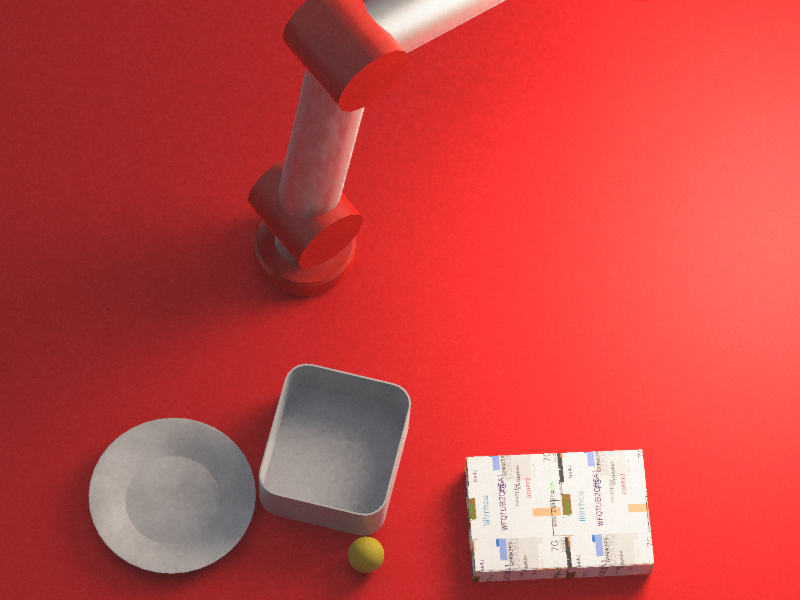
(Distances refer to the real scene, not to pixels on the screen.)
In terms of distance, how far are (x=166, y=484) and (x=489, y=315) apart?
455 millimetres

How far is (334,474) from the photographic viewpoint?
3.457 m

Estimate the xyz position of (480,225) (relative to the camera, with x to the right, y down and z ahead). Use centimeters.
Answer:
(10.1, -9.4, 361.1)

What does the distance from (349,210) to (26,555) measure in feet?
1.842

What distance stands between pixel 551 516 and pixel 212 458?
0.413 meters

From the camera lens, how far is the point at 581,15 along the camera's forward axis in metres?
3.747

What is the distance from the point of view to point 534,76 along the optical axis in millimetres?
3706

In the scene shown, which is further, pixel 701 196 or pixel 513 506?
pixel 701 196

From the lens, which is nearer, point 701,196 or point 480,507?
point 480,507

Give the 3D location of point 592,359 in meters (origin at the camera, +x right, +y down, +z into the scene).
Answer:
(0.237, 0.073, 3.538)

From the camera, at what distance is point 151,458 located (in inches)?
135.99

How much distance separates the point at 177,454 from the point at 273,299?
0.782 feet

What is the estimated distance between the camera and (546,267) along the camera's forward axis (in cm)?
358.9

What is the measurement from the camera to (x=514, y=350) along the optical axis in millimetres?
3539

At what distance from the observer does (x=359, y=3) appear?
3.180 m

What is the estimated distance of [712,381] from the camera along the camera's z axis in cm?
353.2
